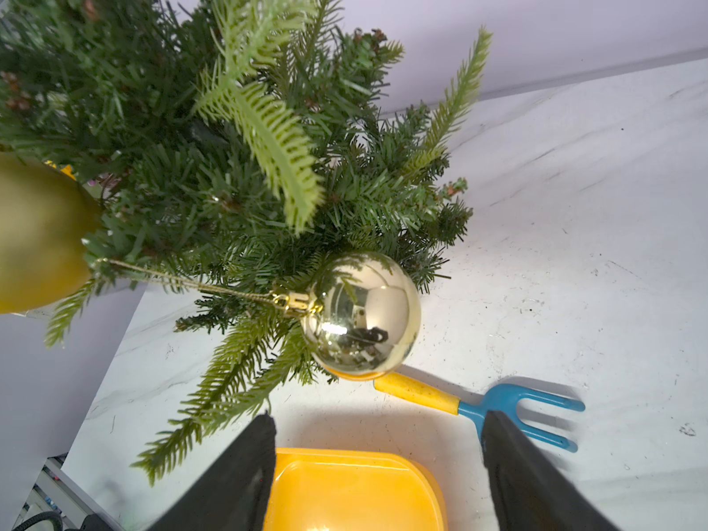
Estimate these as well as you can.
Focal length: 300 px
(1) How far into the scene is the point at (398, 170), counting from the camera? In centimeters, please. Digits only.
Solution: 18.8
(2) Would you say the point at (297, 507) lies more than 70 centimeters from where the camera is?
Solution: no
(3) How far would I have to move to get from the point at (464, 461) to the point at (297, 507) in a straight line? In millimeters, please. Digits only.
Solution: 212
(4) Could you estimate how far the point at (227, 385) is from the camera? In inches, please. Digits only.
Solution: 6.2
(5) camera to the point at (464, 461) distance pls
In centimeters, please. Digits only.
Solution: 30.7
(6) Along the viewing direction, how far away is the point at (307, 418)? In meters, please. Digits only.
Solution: 0.410
